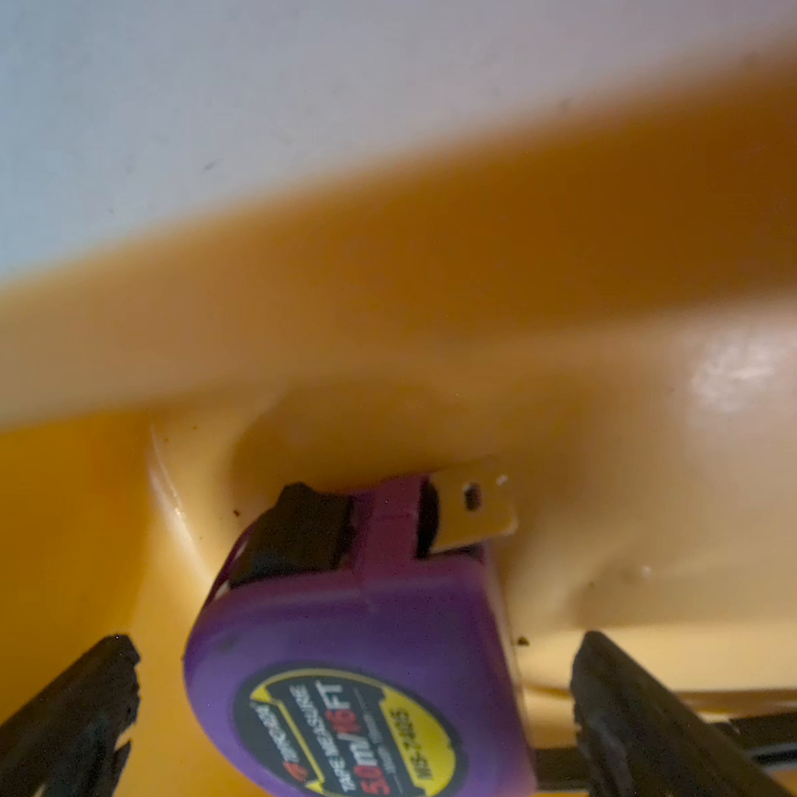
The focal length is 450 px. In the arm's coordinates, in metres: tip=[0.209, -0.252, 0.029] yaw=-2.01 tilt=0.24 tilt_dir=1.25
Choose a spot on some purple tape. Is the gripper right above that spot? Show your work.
Purple tape: at (347, 726)
Where the gripper would land: (355, 653)
Error right in the picture ≈ 0.001 m
Error up in the picture ≈ 0.002 m
Picture right, in the arm's axes = (cos(yaw), sin(yaw)) = (cos(-2.01), sin(-2.01)) = (-0.425, -0.905)
Picture up, in the arm's axes = (-sin(yaw), cos(yaw)) = (0.905, -0.425)
Move = error right × picture right + error up × picture up = 0.001 × (-0.425, -0.905) + 0.002 × (0.905, -0.425) = (0.001, -0.002) m
Goal = tip + move = (0.209, -0.252) + (0.001, -0.002) = (0.210, -0.254) m
Length of the move = √(0.001² + (-0.002)²) = 0.002 m
Lined up (within 0.02 m)? 0.002 < 0.02, so yes
